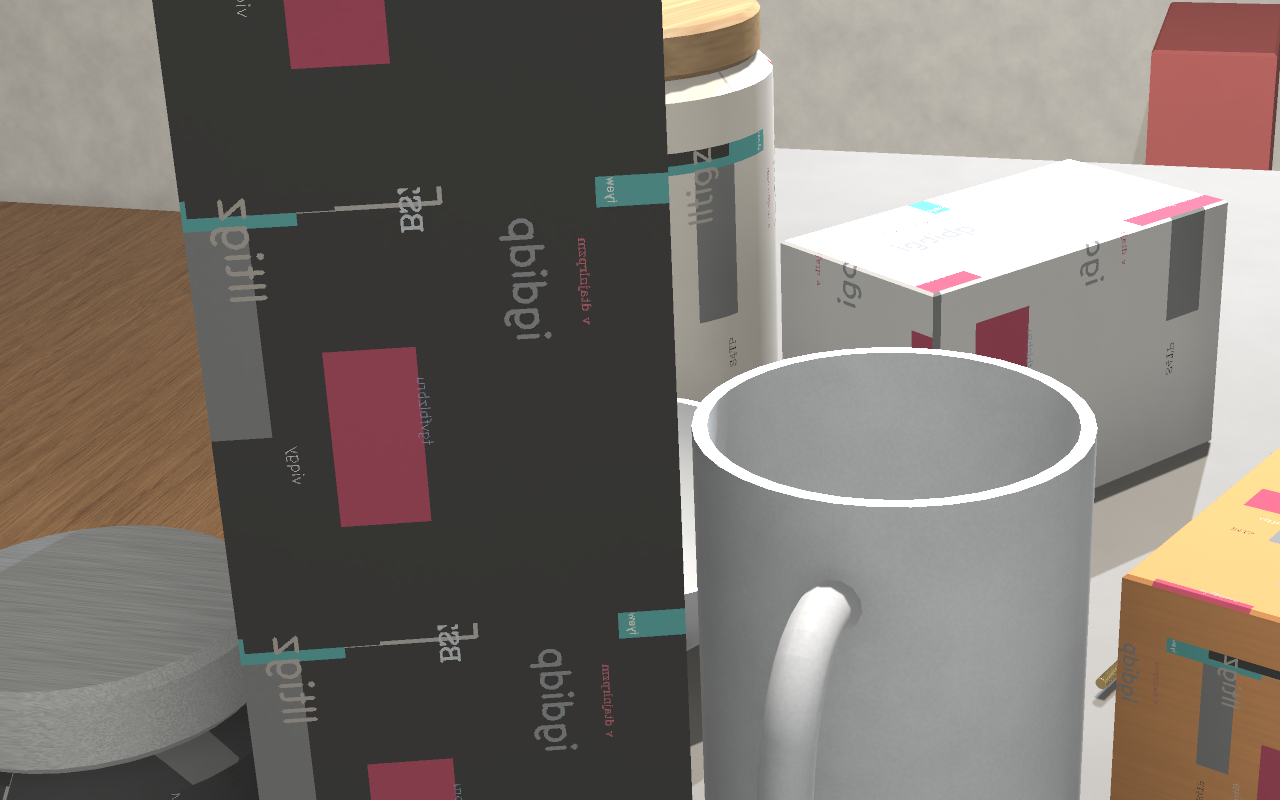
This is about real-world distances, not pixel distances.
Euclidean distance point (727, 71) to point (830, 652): 274 mm
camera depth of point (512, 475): 248 mm
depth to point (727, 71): 594 mm
